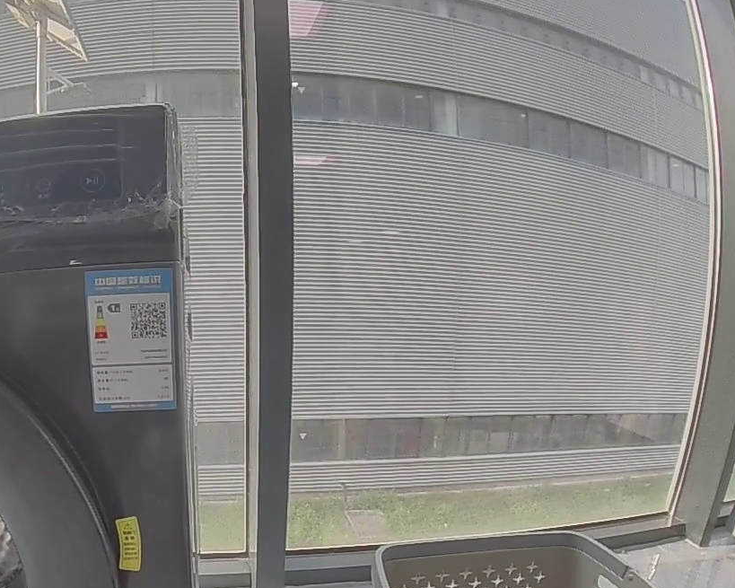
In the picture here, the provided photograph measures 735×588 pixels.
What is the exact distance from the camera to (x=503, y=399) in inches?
48.23

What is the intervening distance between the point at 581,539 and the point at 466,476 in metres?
0.548

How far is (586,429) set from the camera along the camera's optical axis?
1335 millimetres

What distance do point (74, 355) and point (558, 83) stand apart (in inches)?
53.19

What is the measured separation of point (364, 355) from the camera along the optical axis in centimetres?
109.2

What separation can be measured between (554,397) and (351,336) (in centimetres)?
61.2

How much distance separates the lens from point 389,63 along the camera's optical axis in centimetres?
110.3

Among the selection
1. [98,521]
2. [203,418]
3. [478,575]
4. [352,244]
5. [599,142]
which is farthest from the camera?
[599,142]

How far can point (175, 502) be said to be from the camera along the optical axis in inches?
12.90

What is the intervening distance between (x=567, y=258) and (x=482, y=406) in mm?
450

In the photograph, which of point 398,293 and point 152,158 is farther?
point 398,293

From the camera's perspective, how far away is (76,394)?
11.84 inches

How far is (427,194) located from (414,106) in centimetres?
20.4

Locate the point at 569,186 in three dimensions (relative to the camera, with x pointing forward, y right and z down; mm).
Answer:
(1282, 532, -296)

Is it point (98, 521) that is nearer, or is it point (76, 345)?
point (98, 521)

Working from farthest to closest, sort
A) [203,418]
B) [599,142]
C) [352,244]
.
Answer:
[599,142] → [352,244] → [203,418]

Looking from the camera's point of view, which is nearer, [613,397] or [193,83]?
[193,83]

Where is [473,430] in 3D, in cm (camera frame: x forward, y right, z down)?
(119.9, 28.2, 33.3)

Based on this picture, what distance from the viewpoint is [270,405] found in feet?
2.822

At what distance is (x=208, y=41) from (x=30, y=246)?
862 mm

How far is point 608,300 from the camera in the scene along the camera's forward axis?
4.403 ft

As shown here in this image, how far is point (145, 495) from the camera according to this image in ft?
1.046

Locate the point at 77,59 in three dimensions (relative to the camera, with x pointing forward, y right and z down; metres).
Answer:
(0.876, -0.565, -0.550)
